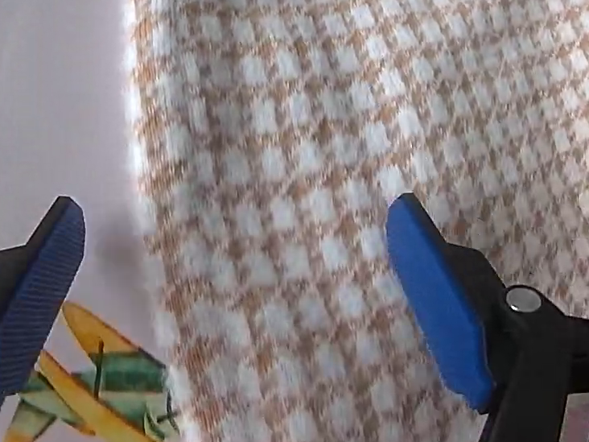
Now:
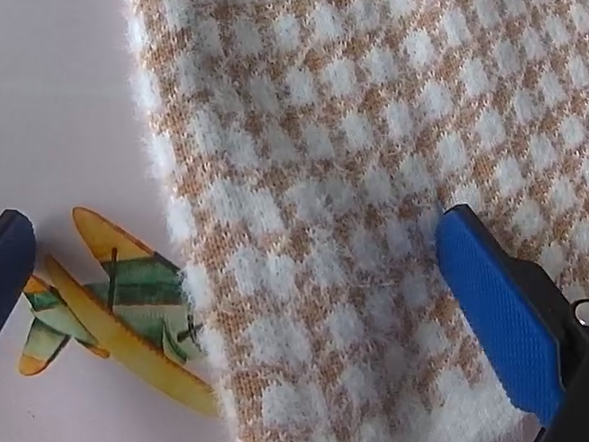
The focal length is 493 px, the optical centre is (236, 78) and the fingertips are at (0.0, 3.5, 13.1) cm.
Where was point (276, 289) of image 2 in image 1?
[245, 392]
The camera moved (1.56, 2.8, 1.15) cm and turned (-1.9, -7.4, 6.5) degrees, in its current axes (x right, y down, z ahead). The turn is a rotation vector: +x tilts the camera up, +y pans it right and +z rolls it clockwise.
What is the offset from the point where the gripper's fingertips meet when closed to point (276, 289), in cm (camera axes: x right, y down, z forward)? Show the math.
Match in image 1: (245, 392)
Lens distortion: too large to triangulate
Estimated depth ≈ 8.3 cm
Right of the camera ≈ 0.7 cm
Down from the camera ≈ 3.8 cm
From the fingertips = (right, down, depth) - fingertips = (0.7, 3.8, 8.3) - (0.0, 3.5, 13.1) = (0.7, 0.3, -4.8) cm
Between the fingers? maybe
